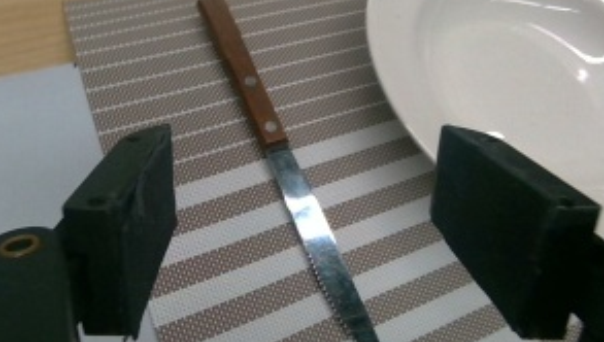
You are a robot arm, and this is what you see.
Query: Locate the knife and estimate the distance from the camera (inches).
Result: (277, 151), 8.7 inches
Query: Camera distance of the plate seen at (534, 48)? [inches]
Result: 11.4
